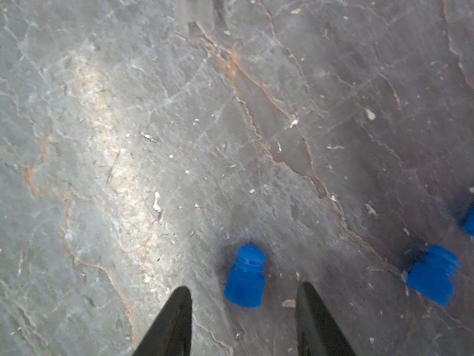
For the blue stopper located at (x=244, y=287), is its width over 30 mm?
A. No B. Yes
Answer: A
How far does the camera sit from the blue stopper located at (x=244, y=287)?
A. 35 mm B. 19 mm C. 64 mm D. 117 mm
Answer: D
